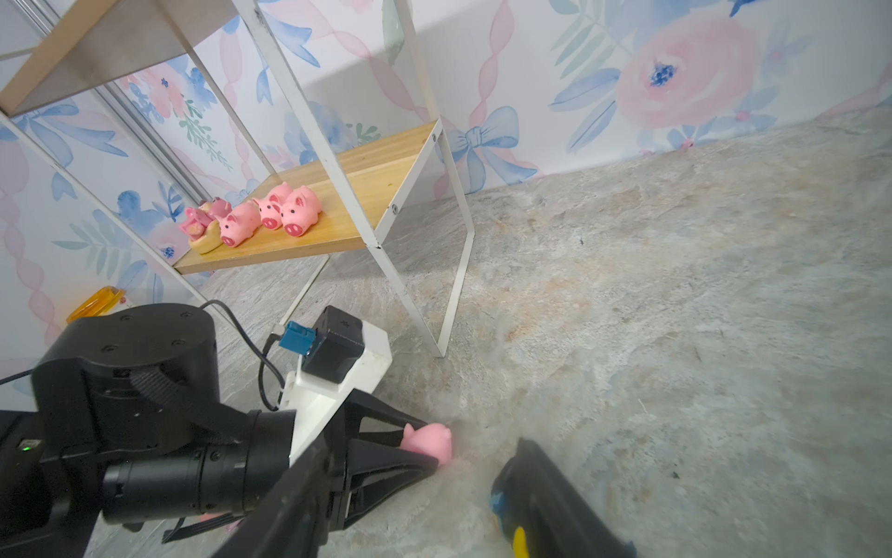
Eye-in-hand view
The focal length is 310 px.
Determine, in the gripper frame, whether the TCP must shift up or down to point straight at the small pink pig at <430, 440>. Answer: down
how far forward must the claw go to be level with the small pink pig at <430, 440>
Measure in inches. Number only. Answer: 4
